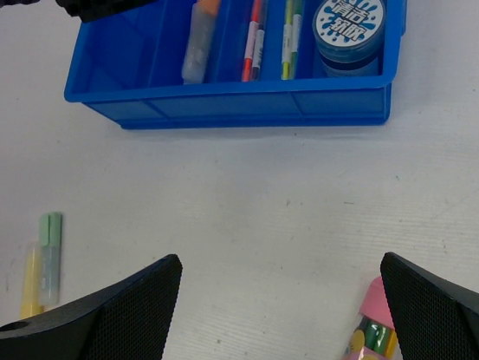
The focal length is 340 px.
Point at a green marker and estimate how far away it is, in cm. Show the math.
Location: (384, 333)
Edge pixels: (378, 353), (385, 327)
Size in the image = sqrt((385 - 378)**2 + (353 - 327)**2) = 27 px
Actual size ~ 2.1 cm
Distance from the camera = focal length * actual size / size in the image = 340 * 2.1 / 27 = 26.4 cm
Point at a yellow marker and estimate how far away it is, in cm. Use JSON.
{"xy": [31, 308], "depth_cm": 41.2}
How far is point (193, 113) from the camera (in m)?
0.375
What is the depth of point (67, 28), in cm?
51.8
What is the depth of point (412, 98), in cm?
34.1
